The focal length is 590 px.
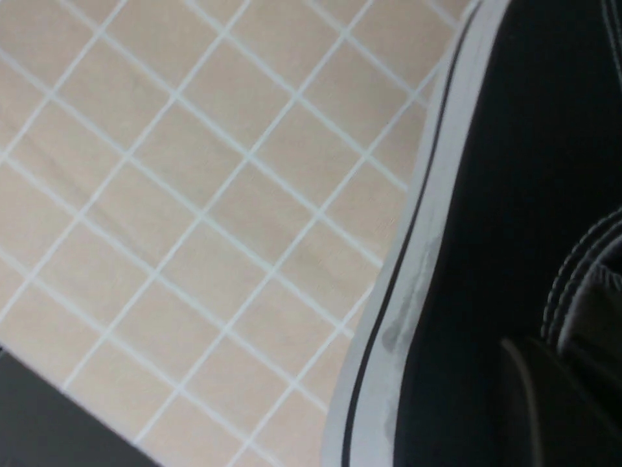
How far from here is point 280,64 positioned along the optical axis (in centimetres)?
30.9

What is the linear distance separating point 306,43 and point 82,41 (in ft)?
0.374

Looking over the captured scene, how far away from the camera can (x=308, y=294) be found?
318 mm

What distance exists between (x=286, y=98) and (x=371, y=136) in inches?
1.95

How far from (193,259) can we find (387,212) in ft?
0.351

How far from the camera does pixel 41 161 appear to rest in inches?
12.03

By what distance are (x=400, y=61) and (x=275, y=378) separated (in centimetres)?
18.3

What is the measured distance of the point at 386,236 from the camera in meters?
0.318

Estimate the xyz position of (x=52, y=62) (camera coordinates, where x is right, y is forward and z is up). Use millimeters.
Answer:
(-132, 303, 87)

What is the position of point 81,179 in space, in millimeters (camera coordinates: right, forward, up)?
(-120, 307, 28)

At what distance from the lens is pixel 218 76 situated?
1.008 feet

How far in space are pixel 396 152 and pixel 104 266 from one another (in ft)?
0.547

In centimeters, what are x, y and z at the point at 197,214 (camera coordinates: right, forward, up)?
(-6.0, 31.2, 1.0)

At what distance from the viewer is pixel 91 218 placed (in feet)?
1.014

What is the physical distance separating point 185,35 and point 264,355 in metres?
0.173

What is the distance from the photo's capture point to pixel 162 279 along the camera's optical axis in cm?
31.4

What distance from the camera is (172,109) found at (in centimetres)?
30.7

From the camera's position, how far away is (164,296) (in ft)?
1.031
